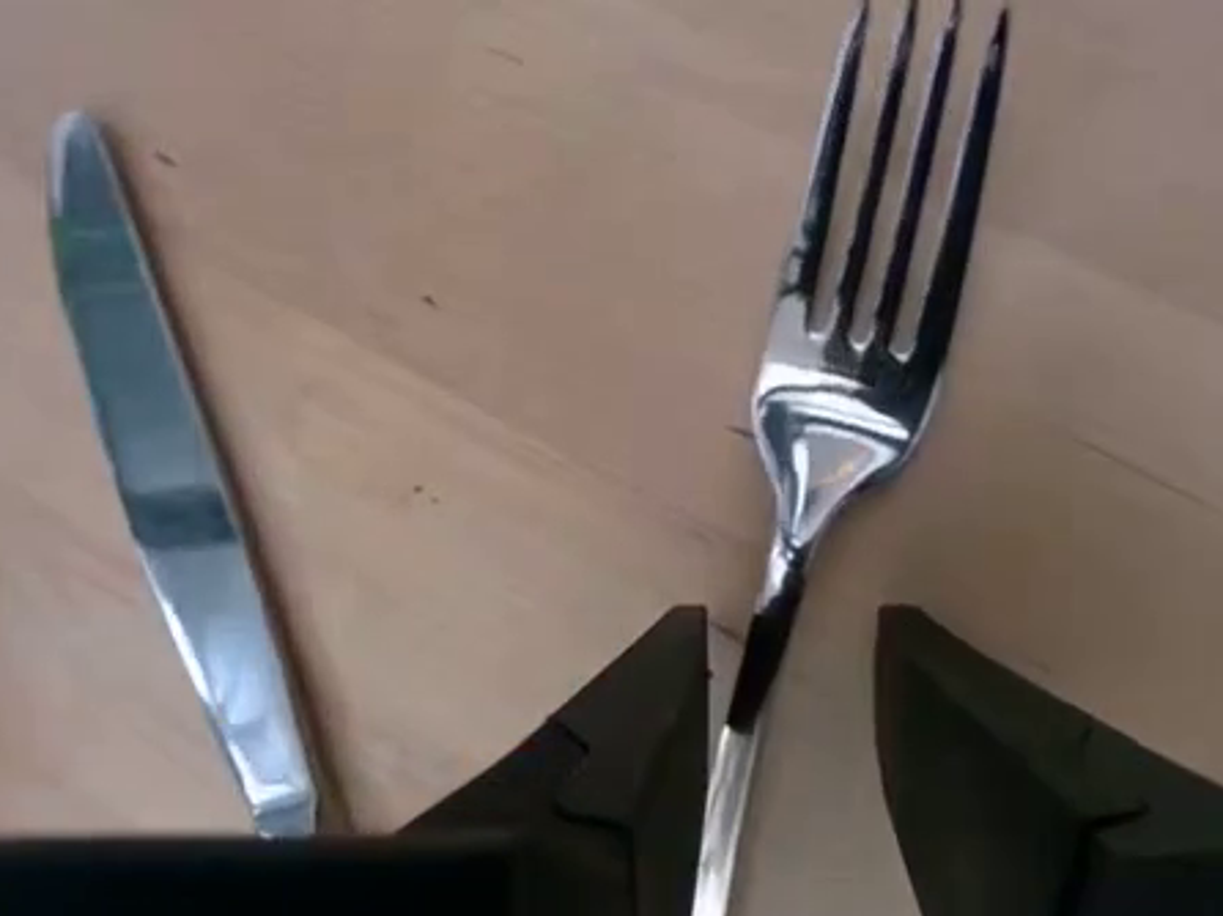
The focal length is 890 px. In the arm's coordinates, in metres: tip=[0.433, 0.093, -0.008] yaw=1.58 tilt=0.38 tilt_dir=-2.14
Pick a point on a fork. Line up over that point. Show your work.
Fork: pixel (837, 418)
Going straight down, the gripper lands at: (805, 642)
Gap right in the image ≈ 0.005 m
Gap up in the image ≈ 0.028 m
Image right, in the arm's axes = (cos(yaw), sin(yaw)) = (cos(1.58), sin(1.58)) = (-0.009, 1.000)
Image up, in the arm's axes = (-sin(yaw), cos(yaw)) = (-1.000, -0.009)
Move = gap right × image right + gap up × image up = 0.005 × (-0.009, 1.000) + 0.028 × (-1.000, -0.009) = (-0.028, 0.005) m
Goal = tip + move = (0.433, 0.093) + (-0.028, 0.005) = (0.405, 0.098) m
Distance to move = √((-0.028)² + 0.005²) = 0.028 m
Lined up already (within 0.02 m)? 0.028 ≥ 0.02, so no
